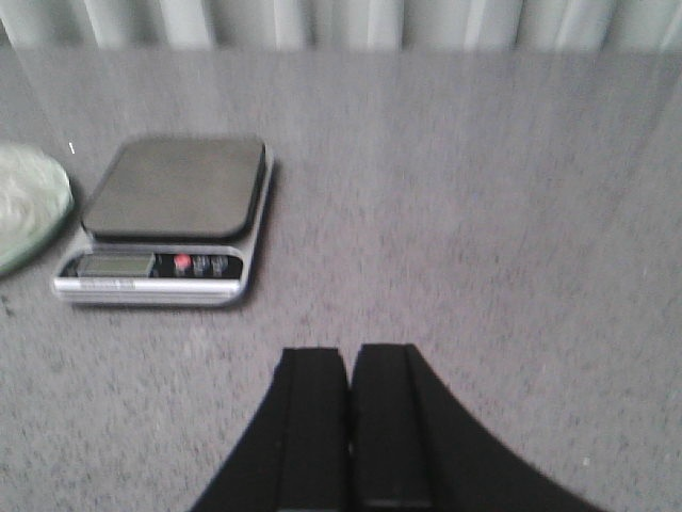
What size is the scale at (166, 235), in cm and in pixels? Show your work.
Real size: about 14.4 cm
Opposite edges: (81, 219), (260, 222)
Size in pixels = sqrt((260 - 81)^2 + (222 - 219)^2) = 179 px
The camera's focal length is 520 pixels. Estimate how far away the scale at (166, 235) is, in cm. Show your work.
Depth = focal length * real size / size in pixels = 520 * 14.4 / 179 = 41.8 cm
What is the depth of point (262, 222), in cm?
47.6
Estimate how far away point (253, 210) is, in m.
0.453
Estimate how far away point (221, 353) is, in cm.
37.7
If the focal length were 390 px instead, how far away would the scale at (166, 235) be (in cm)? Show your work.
Depth = focal length * real size / size in pixels = 390 * 14.4 / 179 = 31.4 cm
